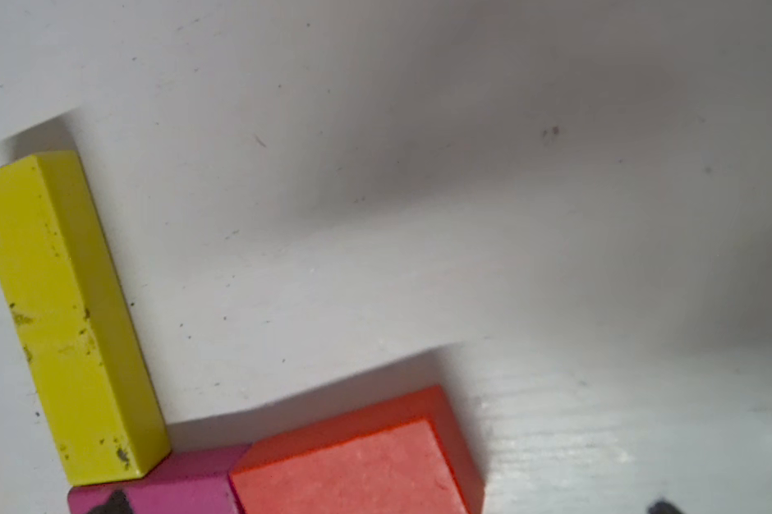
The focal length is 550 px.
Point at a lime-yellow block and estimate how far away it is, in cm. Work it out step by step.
Position in the image: (35, 199)
Edge pixels: (19, 160), (125, 480)
Size in pixels = sqrt((125 - 19)^2 + (480 - 160)^2) = 337 px
Real size: about 8.7 cm
Distance from the camera = focal length * real size / size in pixels = 550 * 8.7 / 337 = 14.2 cm
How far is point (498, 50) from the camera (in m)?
0.121
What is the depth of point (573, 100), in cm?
11.8
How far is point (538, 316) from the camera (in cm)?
12.8
